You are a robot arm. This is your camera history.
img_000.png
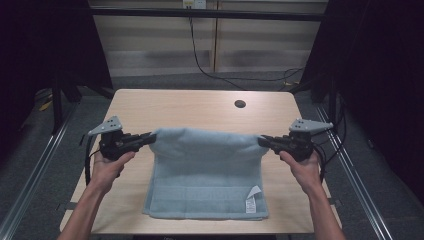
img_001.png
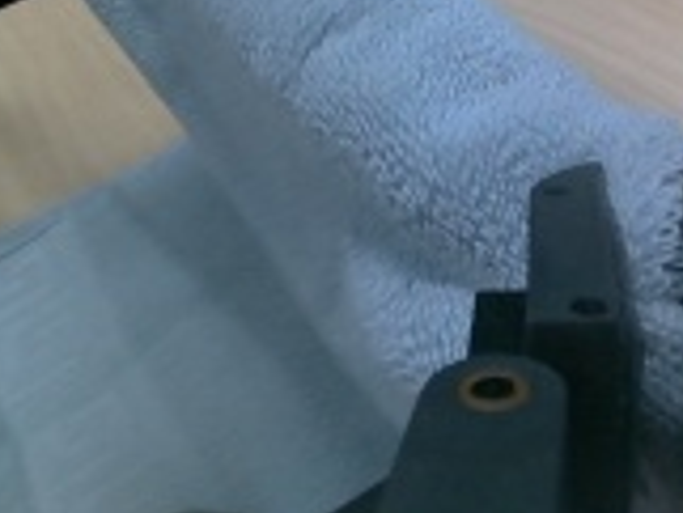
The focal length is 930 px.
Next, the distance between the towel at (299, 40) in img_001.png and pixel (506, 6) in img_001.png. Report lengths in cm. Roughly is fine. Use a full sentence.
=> As the crow flies, the towel at (299, 40) in img_001.png to pixel (506, 6) in img_001.png is 30cm.
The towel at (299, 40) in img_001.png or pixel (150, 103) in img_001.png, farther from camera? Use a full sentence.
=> Seen from the camera, of the towel at (299, 40) in img_001.png and pixel (150, 103) in img_001.png the further one is pixel (150, 103) in img_001.png.
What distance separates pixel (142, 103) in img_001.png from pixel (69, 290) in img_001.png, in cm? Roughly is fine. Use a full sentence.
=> The vector from pixel (142, 103) in img_001.png to pixel (69, 290) in img_001.png has a length of 13cm.
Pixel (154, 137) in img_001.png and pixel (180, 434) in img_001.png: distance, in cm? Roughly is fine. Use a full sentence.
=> Pixel (154, 137) in img_001.png and pixel (180, 434) in img_001.png sit about 18cm from each other.
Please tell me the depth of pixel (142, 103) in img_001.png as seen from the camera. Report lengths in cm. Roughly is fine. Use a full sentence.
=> Pixel (142, 103) in img_001.png lies at roughly 49cm from the camera.
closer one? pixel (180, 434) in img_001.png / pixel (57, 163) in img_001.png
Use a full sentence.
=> Looking at pixel (180, 434) in img_001.png and pixel (57, 163) in img_001.png, what sits nearer the lens is pixel (180, 434) in img_001.png.
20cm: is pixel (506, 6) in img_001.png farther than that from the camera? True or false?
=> true
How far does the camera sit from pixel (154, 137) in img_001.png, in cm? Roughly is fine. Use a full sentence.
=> The distance from the camera to pixel (154, 137) in img_001.png is 47cm.
